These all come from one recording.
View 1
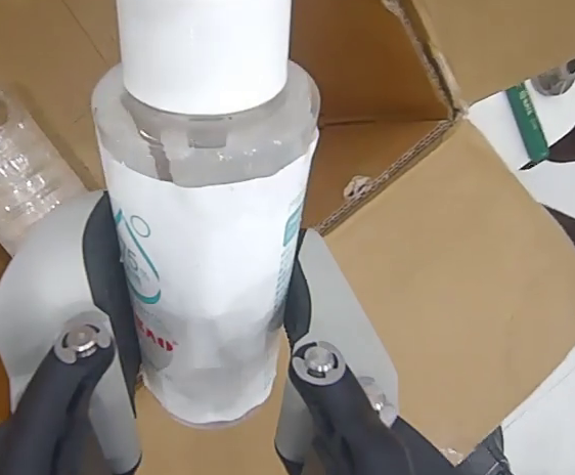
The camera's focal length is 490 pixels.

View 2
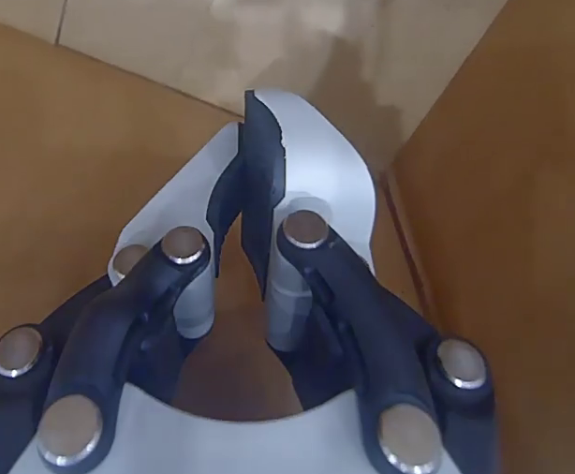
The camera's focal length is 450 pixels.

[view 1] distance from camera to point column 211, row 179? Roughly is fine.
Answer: Approximately 3 in
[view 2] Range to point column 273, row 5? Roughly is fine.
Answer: Approximately 7 in
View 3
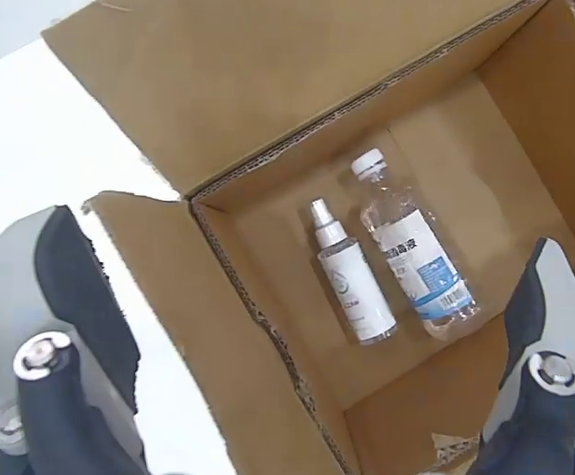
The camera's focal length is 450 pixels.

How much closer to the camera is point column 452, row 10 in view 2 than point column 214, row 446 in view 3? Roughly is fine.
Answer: 11 in
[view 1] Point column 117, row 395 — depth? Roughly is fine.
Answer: Approximately 3 in
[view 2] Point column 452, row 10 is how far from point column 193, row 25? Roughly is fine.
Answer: Approximately 4 in
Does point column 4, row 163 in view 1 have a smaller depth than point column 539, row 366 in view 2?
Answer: No
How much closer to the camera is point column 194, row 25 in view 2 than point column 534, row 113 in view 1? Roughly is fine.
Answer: 13 in
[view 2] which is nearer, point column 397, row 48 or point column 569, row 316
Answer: Point column 569, row 316
